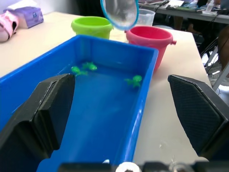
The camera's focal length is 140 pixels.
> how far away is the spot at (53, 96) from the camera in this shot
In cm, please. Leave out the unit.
6.2
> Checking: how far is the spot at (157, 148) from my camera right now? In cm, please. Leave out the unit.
19.3
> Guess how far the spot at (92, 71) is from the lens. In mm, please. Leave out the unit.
325
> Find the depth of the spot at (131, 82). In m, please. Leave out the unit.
0.295
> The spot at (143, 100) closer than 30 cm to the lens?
yes
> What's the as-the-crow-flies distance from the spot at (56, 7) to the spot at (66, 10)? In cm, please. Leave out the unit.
8.1
